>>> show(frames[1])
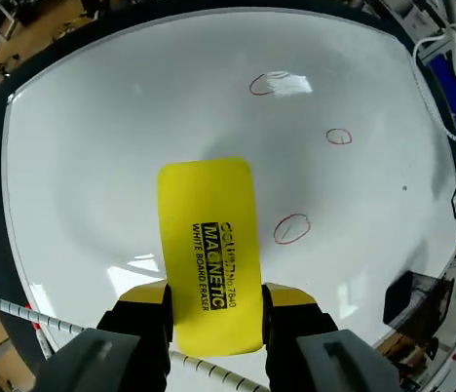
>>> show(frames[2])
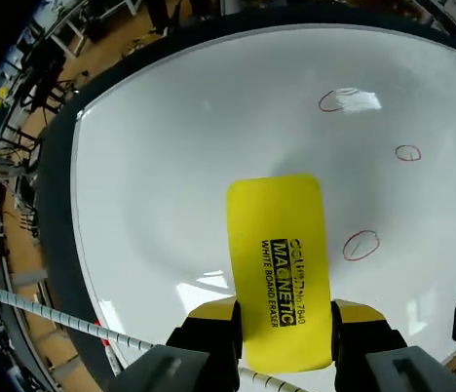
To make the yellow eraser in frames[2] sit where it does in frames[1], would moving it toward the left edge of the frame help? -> Yes
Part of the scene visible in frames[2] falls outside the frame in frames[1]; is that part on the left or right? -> Left
